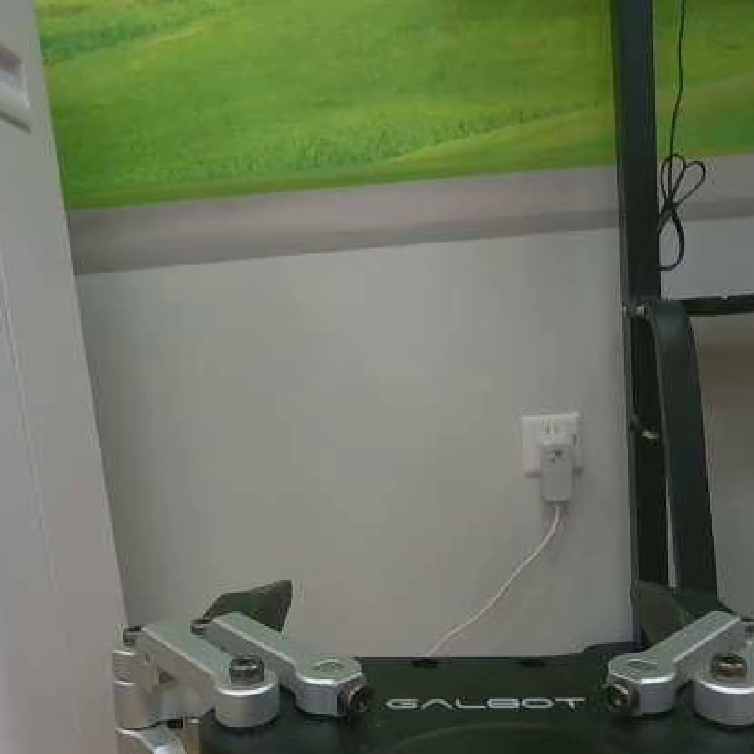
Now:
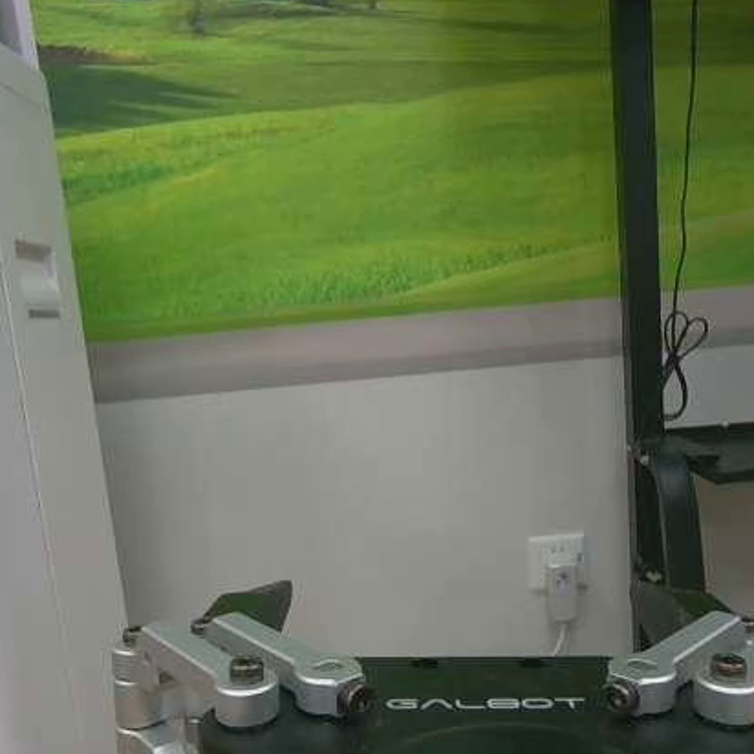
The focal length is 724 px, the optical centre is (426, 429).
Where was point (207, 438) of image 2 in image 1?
[191, 311]
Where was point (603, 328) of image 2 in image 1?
[599, 197]
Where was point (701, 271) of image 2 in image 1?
[699, 139]
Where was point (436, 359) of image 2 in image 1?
[426, 229]
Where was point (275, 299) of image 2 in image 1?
[261, 164]
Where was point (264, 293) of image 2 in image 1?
[249, 159]
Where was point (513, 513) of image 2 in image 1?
[506, 392]
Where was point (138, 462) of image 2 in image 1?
[119, 336]
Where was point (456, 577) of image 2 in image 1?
[447, 459]
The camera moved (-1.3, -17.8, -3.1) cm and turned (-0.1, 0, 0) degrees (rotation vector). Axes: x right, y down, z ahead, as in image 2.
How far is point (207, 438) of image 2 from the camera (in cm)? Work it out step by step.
Match in image 1: (191, 311)
Lens distortion: small
Without the rotation = (191, 311) rotated by (0.1, 0, 0) degrees = (191, 310)
Disparity in y = 310 - 438 = -128 px
Pixels from centre = 310 - 429 = -119 px
Depth = (focal length * move down - pixels from centre * move ahead) / disparity = (724 * (-17.8) - (-119) * (-3.1)) / (-128) = (-12887.2 - 368.9) / (-128) = -13256.1 / (-128) = 103.6 cm
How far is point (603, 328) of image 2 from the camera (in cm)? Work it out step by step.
Match in image 1: (599, 197)
Lens distortion: small
Without the rotation = (599, 197) rotated by (0.1, 0, 0) degrees = (599, 196)
Disparity in y = 196 - 328 = -132 px
Pixels from centre = 196 - 429 = -233 px
Depth = (focal length * move down - pixels from centre * move ahead) / disparity = (724 * (-17.8) - (-233) * (-3.1)) / (-132) = (-12887.2 - 722.3) / (-132) = -13609.5 / (-132) = 103.1 cm
